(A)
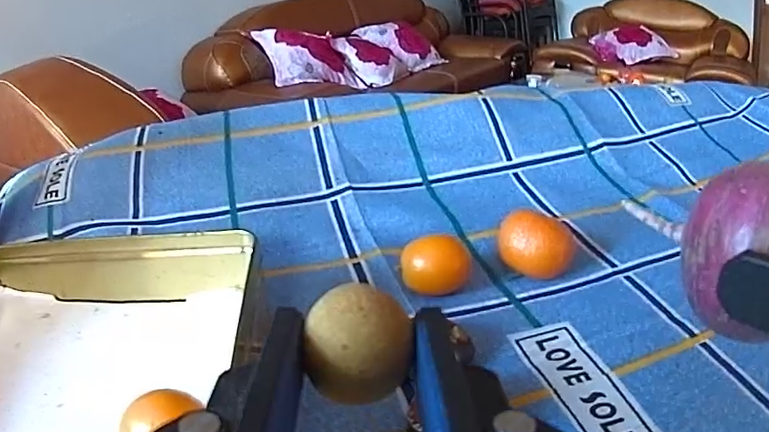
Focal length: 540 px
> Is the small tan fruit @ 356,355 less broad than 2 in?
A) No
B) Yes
B) Yes
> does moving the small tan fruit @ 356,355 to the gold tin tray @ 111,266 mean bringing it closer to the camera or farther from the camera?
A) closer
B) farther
B) farther
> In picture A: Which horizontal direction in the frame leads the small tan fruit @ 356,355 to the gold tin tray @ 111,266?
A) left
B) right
A) left
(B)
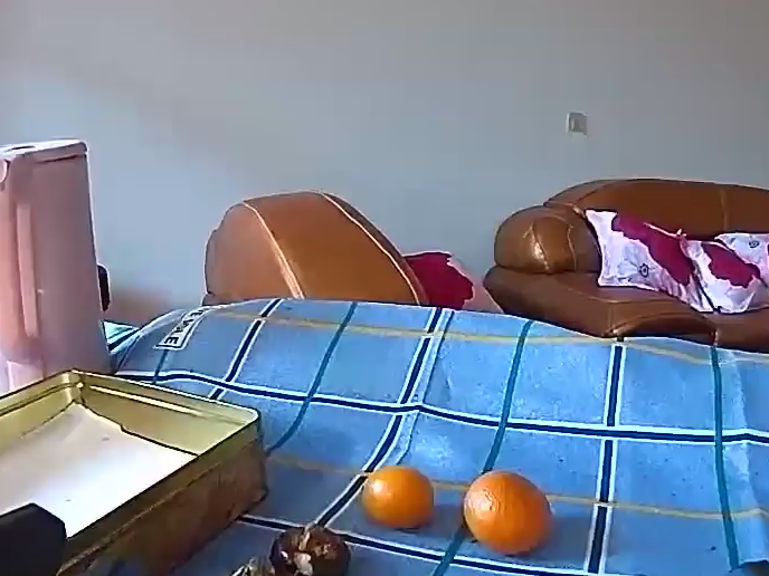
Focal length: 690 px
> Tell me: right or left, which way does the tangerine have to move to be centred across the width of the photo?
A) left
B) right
A) left
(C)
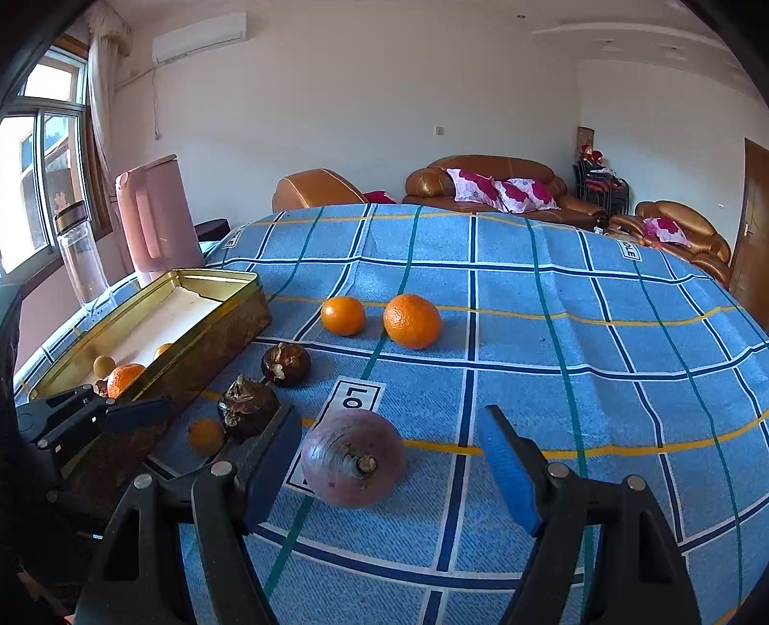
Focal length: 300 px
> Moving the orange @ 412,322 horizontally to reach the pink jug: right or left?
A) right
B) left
B) left
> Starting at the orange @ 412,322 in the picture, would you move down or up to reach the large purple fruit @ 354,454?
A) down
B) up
A) down
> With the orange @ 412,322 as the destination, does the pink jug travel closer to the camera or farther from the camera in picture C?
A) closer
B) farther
A) closer
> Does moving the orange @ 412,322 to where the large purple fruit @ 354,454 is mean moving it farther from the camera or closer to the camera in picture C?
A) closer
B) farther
A) closer
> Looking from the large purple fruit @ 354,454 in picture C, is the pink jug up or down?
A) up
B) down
A) up
